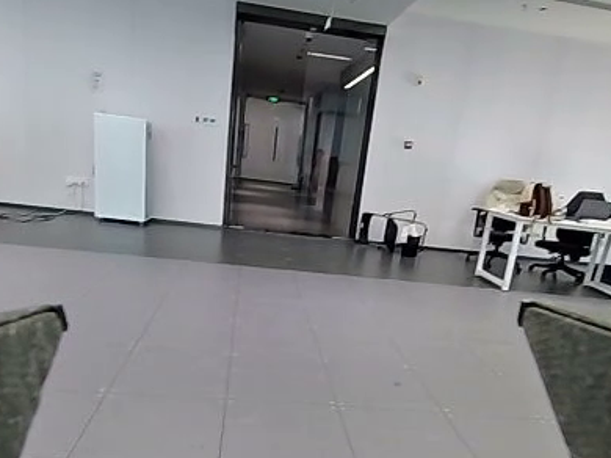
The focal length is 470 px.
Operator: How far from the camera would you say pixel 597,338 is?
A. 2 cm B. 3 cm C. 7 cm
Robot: C
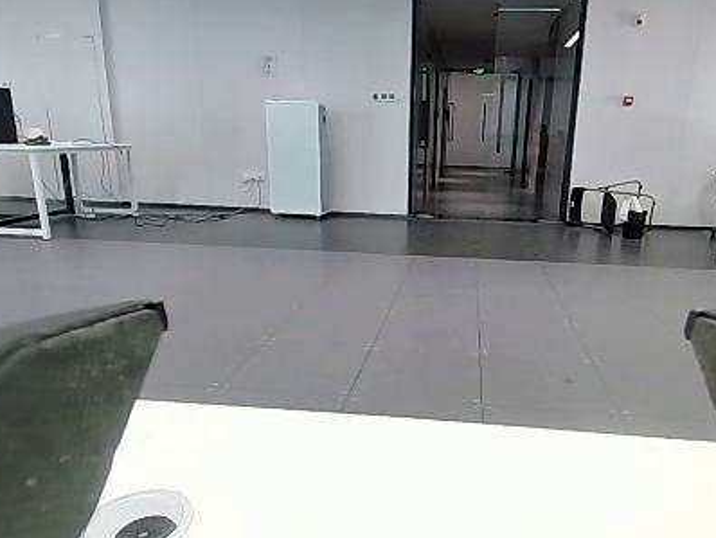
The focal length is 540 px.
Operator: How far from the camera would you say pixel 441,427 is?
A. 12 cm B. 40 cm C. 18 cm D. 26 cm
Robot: B
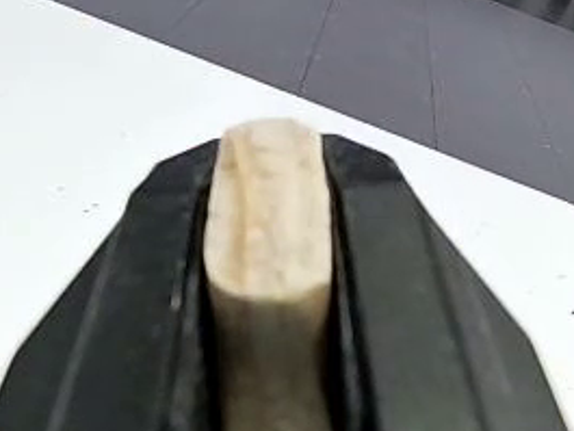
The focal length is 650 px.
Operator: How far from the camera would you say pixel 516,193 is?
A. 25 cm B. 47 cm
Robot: B
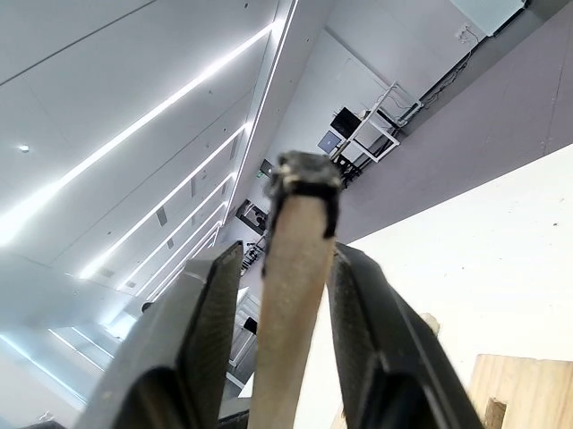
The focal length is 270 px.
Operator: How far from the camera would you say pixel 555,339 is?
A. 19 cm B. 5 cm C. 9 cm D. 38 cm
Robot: A
